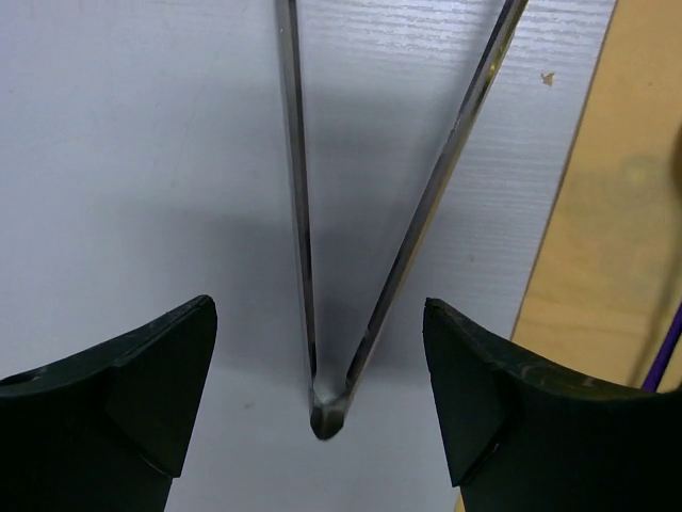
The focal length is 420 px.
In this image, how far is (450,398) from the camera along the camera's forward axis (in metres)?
0.113

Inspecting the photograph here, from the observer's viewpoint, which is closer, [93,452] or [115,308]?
[93,452]

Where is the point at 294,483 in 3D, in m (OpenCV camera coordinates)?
(-0.023, 0.134, 0.249)

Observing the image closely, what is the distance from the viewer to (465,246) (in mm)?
176

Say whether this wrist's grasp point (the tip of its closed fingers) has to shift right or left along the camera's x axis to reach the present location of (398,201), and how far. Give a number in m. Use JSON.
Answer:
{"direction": "right", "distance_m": 0.032}

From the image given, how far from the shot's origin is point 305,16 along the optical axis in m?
0.147

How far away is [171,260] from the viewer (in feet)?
0.638

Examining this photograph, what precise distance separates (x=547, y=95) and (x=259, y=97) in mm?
106

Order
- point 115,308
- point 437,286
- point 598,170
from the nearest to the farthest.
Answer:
point 598,170, point 437,286, point 115,308

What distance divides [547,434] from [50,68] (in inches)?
8.07

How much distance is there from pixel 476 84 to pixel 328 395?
15.8 cm

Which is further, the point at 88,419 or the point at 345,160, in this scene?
the point at 345,160

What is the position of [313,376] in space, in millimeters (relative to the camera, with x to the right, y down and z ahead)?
(-10, 58, 211)

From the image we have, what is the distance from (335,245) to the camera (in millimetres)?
182

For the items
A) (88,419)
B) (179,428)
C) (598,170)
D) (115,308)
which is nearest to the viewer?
(88,419)

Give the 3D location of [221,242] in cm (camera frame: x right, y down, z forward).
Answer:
(-5.0, -0.8, 18.8)

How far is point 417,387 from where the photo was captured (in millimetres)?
208

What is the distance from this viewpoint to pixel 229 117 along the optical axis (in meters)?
0.165

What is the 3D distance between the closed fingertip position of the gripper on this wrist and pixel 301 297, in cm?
4.5

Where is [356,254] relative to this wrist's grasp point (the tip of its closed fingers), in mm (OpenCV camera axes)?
(16, -19, 33)

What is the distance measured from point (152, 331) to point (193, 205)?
0.085 meters

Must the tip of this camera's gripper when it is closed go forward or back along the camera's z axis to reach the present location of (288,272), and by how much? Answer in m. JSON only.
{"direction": "forward", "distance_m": 0.040}

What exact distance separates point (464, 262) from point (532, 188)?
1.57 inches

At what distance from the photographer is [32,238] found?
0.652ft

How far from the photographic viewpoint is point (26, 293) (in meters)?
0.213

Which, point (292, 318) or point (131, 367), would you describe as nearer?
point (131, 367)

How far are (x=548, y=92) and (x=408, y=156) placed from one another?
0.176ft
